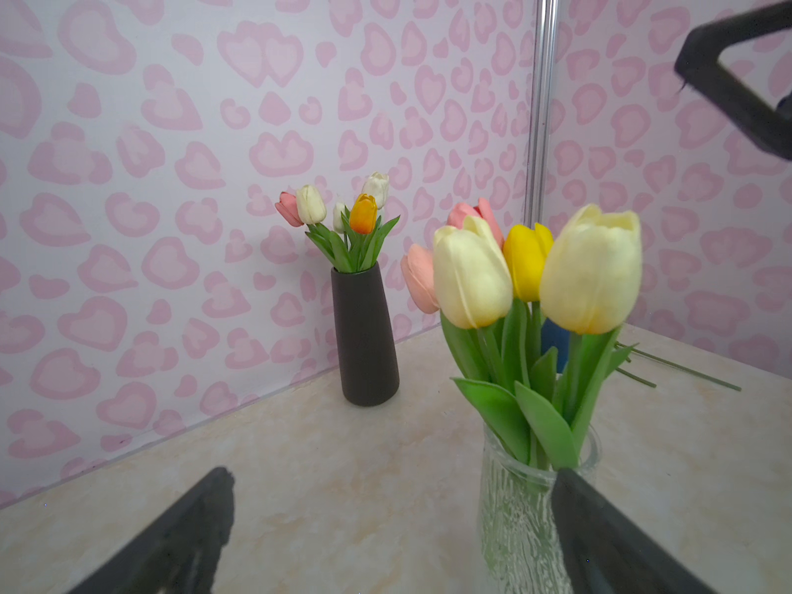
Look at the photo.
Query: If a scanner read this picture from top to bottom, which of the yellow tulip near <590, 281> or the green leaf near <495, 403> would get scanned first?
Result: the yellow tulip
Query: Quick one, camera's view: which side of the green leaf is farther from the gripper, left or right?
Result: right
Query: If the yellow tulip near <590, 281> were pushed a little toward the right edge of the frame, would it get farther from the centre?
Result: yes
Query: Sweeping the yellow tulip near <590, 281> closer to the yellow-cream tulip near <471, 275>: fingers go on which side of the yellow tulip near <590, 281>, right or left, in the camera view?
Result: right
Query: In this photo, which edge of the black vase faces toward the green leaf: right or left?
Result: right
